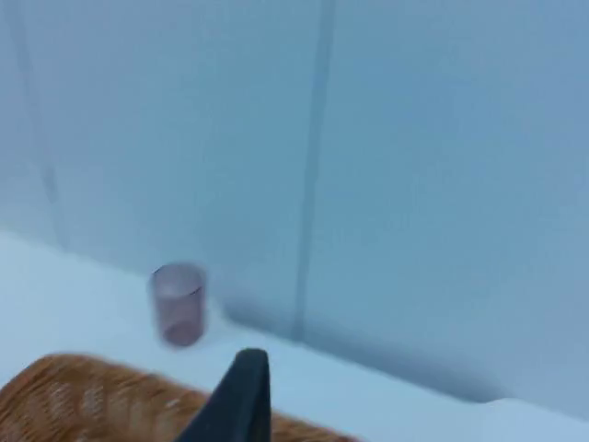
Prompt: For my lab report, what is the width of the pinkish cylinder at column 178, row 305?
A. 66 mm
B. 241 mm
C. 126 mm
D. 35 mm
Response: A.

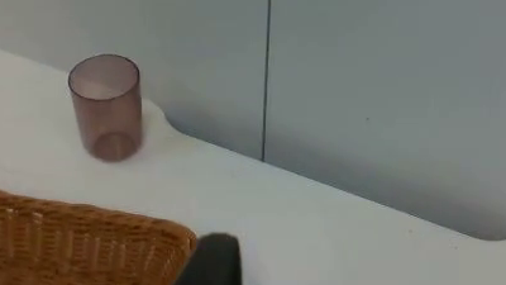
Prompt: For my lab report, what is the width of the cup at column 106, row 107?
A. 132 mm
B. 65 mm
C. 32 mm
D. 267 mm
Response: B.

